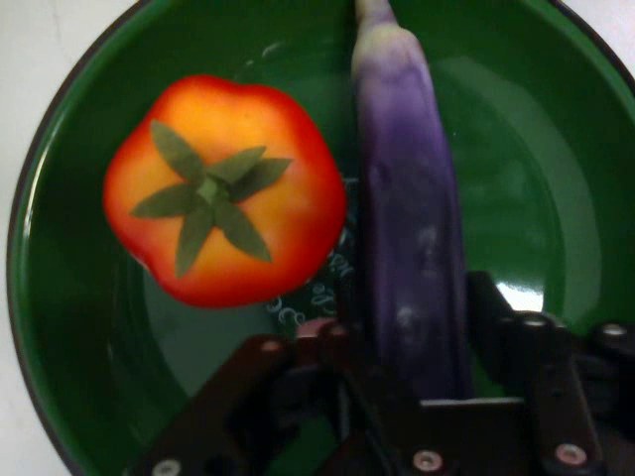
(1) When you look at this picture and think about how far things are from the camera, which would you say is nearer, the green plate seen at x=560, y=188 or the eggplant seen at x=408, y=198?
Solution: the eggplant
(2) So how far away from us is the surface at x=571, y=299 in this picture?
Solution: 8.2 inches
(3) Of the tomato seen at x=222, y=202 and the surface at x=292, y=65, which one is farther from the camera?
Solution: the surface at x=292, y=65
(4) Guess how far the surface at x=611, y=414 is from the lens.
Solution: 5.6 inches
